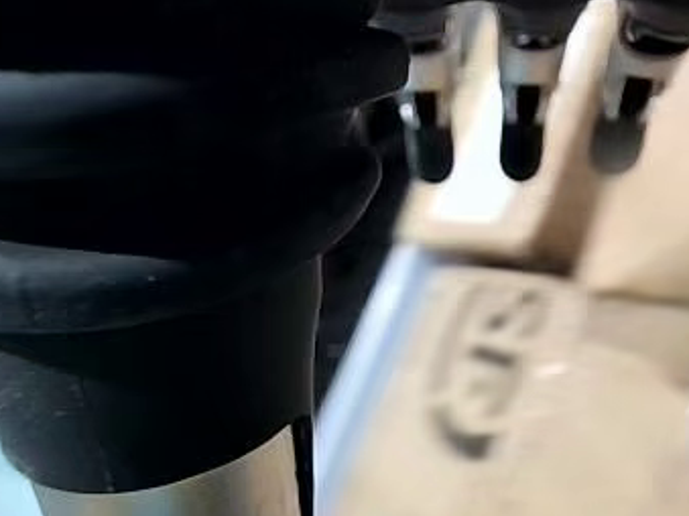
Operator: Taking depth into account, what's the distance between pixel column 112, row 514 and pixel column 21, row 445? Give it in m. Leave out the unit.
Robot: 0.013
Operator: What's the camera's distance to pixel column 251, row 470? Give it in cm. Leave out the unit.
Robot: 8.2
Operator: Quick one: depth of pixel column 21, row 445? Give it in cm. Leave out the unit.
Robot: 7.6
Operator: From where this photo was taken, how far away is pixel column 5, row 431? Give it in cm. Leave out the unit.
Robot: 7.6
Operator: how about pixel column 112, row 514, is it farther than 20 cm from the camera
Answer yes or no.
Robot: No
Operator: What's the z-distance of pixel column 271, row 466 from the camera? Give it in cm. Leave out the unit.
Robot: 8.4
